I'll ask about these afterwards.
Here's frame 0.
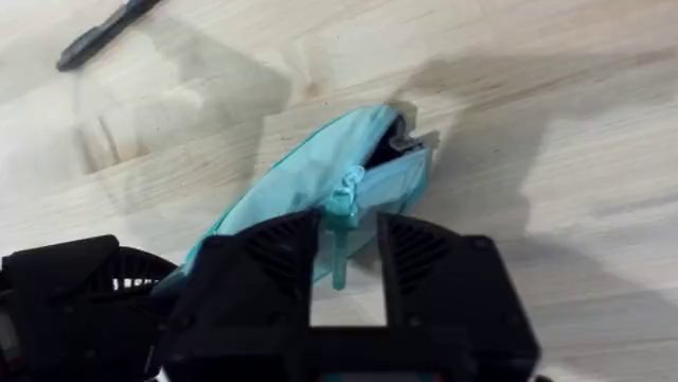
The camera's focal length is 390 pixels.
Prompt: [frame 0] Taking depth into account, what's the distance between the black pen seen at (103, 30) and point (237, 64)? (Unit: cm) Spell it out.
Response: Thirteen centimetres

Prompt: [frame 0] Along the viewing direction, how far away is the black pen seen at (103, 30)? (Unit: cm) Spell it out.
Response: Thirty-three centimetres

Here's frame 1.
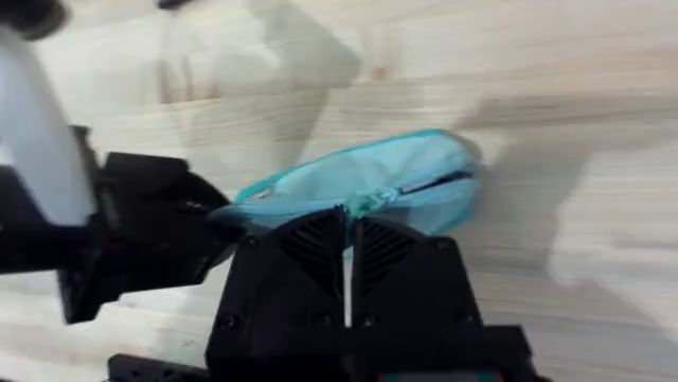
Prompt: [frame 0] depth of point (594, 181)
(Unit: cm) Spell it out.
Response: Twenty-six centimetres

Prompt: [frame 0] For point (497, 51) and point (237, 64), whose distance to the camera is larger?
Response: Point (237, 64)

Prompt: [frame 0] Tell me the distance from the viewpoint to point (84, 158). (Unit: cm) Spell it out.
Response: Thirty-seven centimetres

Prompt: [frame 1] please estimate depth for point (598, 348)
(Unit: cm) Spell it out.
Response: Twenty-nine centimetres

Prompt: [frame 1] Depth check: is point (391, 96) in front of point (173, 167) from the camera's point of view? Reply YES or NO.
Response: NO

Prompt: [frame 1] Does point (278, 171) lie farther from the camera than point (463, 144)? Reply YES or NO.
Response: YES

